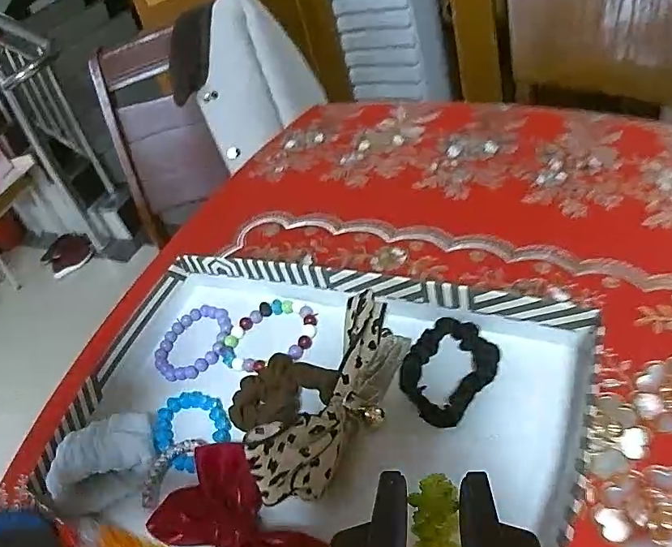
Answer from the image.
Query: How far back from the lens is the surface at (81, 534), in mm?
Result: Looks like 264 millimetres.
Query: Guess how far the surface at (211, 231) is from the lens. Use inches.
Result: About 19.7 inches.
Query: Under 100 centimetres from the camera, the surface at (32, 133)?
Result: No.
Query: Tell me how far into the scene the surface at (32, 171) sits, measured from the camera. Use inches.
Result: About 85.4 inches.
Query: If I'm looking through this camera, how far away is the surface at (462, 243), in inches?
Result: It's 15.0 inches away.
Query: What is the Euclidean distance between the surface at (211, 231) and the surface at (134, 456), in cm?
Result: The distance is about 26.5 centimetres.
